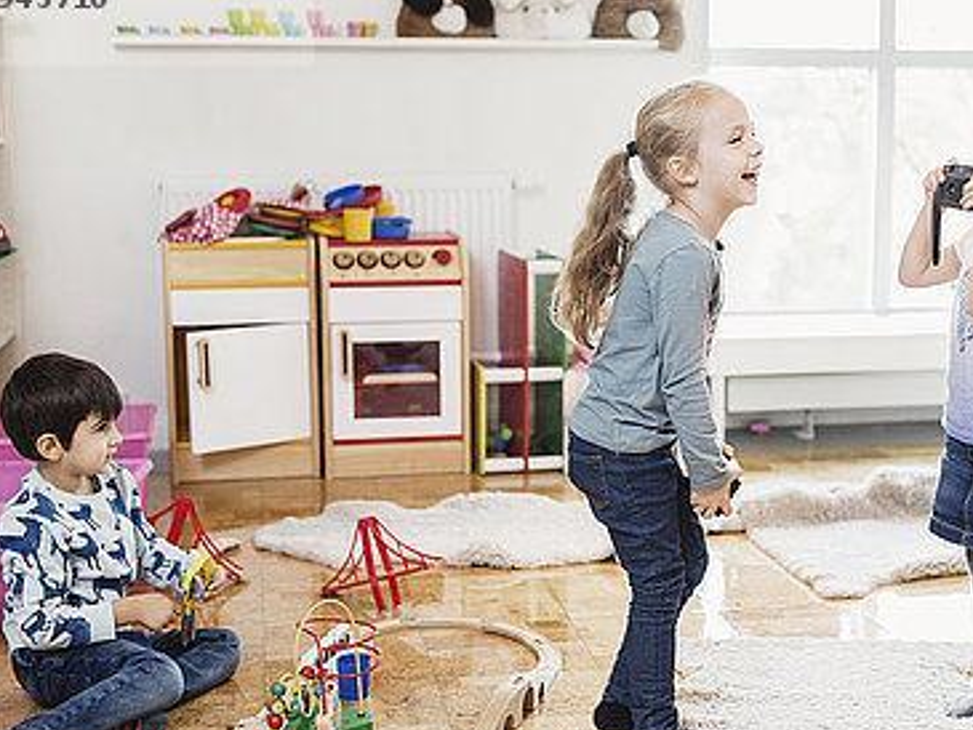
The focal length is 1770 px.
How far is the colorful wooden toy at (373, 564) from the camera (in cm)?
363.1
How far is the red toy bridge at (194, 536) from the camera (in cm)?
368.8
